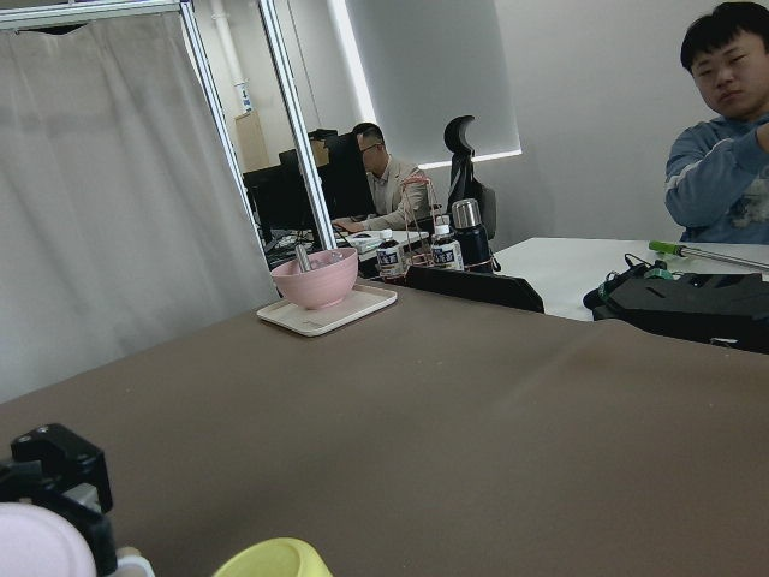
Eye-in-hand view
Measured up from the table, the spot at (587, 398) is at 0 millimetres.
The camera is 320 millimetres above the table.
